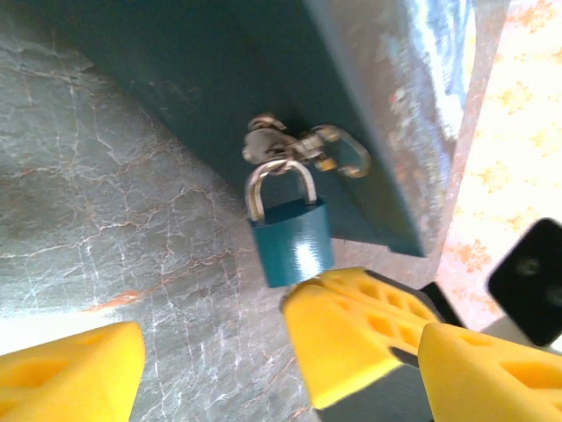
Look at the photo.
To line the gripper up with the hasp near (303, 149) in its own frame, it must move 2in up.
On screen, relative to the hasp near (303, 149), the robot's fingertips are lower.
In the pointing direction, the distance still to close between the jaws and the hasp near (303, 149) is 1in.
